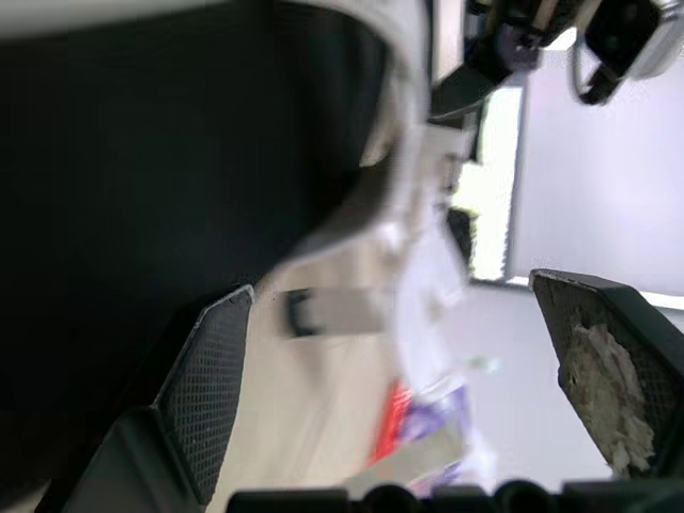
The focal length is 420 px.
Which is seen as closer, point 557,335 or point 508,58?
point 557,335

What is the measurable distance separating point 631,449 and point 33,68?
0.129 metres

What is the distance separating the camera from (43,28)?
0.274 ft

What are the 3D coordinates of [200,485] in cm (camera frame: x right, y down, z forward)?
(-2.4, 3.8, 7.0)

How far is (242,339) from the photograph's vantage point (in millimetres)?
95

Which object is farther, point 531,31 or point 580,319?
point 531,31

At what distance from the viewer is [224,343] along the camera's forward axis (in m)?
0.084

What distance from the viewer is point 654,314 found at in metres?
0.071

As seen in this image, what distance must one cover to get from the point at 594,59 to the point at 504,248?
0.894 m

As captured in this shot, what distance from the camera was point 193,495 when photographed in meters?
0.070

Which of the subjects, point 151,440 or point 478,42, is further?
point 478,42

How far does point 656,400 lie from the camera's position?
62mm

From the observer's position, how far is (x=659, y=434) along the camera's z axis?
0.204 feet

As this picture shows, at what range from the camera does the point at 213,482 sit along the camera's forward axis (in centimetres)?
7.6

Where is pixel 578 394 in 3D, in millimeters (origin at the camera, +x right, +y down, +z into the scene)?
(45, 26, 80)

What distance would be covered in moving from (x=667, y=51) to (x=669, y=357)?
229mm

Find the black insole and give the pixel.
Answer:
[160,160]
